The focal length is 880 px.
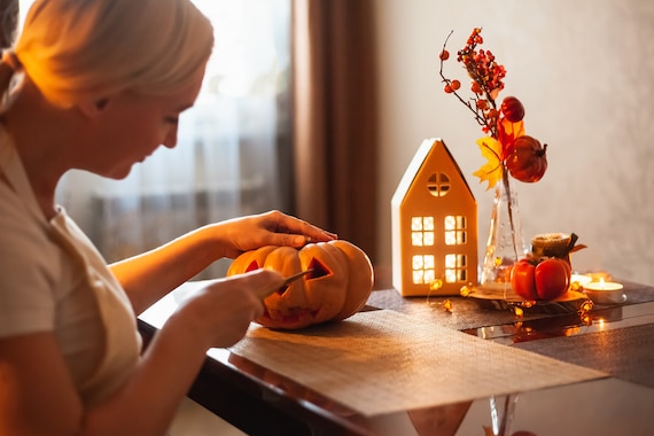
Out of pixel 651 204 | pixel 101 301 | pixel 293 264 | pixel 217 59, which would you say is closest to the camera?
pixel 101 301

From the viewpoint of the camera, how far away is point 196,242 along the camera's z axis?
1439mm

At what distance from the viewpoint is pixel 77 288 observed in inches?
36.4

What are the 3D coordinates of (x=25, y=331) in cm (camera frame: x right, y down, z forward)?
(-28, 11, 81)

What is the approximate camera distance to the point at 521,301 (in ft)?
4.66

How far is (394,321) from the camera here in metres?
1.34

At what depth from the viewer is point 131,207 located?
10.5ft

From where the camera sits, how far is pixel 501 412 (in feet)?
3.03

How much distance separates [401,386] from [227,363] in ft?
0.80

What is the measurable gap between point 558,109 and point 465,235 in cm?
127

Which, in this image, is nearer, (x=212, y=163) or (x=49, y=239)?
(x=49, y=239)

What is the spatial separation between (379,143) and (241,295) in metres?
2.62

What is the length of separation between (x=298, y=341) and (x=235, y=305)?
24 centimetres

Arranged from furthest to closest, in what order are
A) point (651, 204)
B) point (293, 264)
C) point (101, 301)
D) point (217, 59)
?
1. point (217, 59)
2. point (651, 204)
3. point (293, 264)
4. point (101, 301)

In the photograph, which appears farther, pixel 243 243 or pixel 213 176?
pixel 213 176

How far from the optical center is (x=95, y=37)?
887 mm

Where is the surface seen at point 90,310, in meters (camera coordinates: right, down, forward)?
(-0.25, 0.10, 0.92)

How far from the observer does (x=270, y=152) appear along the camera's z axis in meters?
3.44

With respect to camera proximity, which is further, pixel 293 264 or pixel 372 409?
pixel 293 264

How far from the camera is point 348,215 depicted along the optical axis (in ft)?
11.8

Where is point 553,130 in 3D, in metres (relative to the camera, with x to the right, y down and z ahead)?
(0.70, -0.27, 2.72)

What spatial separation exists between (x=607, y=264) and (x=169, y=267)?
1.61 m

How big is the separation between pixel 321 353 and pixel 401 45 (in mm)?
2430
